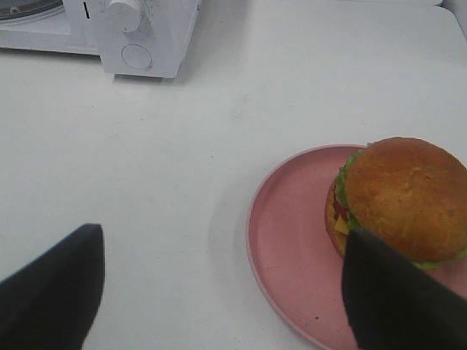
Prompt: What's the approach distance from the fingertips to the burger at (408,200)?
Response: 158 millimetres more.

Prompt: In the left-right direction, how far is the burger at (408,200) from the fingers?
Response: Looks like 127 millimetres right.

